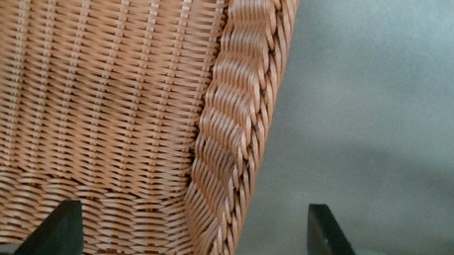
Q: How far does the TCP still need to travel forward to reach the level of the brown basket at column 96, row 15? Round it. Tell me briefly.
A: Around 4 in to go.
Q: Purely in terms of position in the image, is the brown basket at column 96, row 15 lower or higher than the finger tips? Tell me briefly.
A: In the image, the brown basket at column 96, row 15 appears higher than the finger tips.
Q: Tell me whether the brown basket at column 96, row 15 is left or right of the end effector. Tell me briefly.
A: Should be left.
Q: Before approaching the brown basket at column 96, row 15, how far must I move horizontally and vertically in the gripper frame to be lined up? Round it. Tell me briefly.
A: Move 3 in left and 4 in up.
